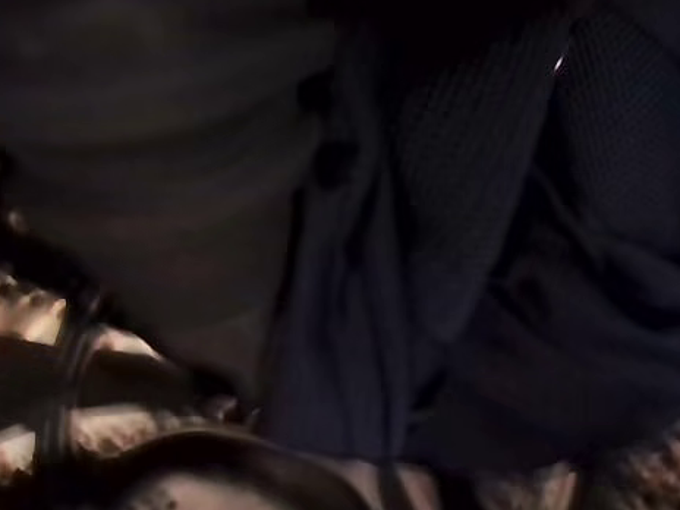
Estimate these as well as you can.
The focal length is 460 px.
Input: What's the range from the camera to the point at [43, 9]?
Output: Approx. 5.8 centimeters.
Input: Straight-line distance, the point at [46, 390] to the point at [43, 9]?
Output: Approx. 8.6 centimeters.
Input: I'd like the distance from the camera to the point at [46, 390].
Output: Approx. 11.0 centimeters.
